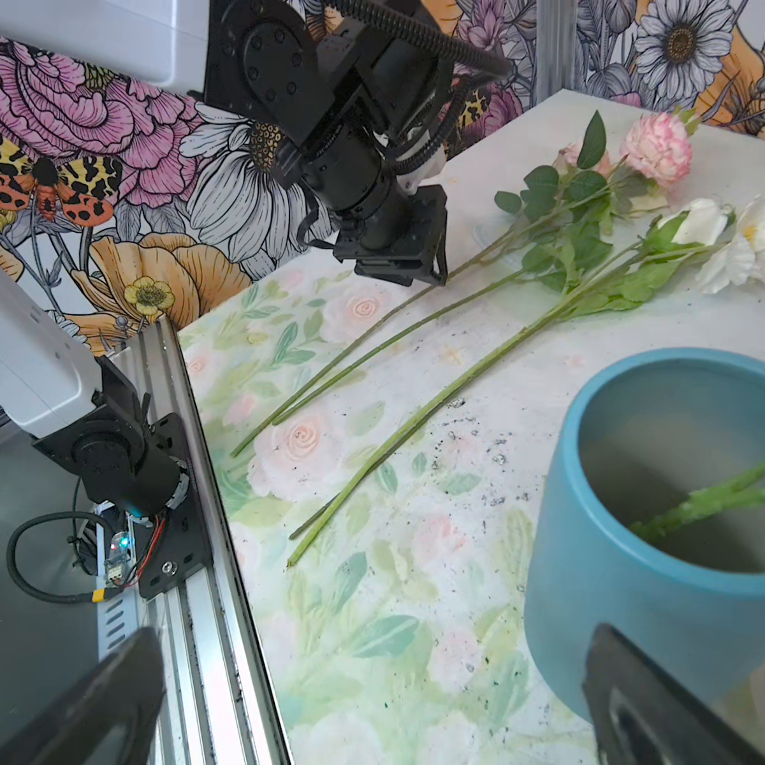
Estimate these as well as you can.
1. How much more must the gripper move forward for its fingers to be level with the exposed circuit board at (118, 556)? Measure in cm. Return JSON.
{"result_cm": 25.6}
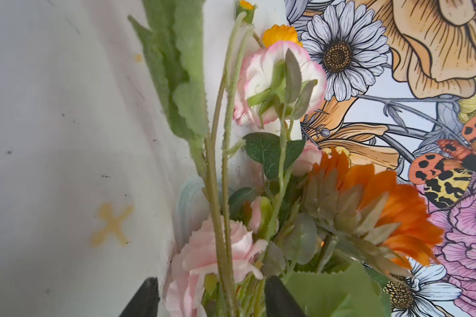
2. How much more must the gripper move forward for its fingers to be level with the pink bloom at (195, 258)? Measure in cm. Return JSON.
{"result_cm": 3.1}
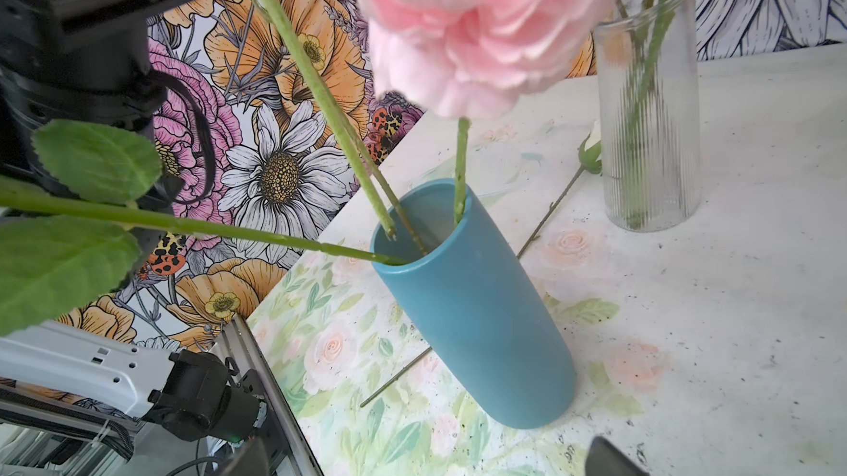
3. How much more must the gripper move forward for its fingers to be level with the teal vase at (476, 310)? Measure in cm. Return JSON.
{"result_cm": 9.8}
